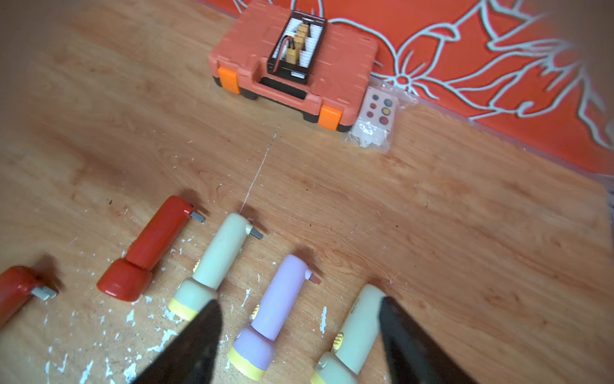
Prompt: How far is the lilac flashlight at (x=276, y=308) from my fingertips, in cm? Digits only.
Response: 17.6

Prompt: How far is it, along the gripper's heading, from the fingertips to the cream flashlight at (x=359, y=325), in cm? Digits only.
Response: 9.4

Prompt: Horizontally speaking, is the cream flashlight at (x=359, y=325) right of the tool tip?
Response: yes

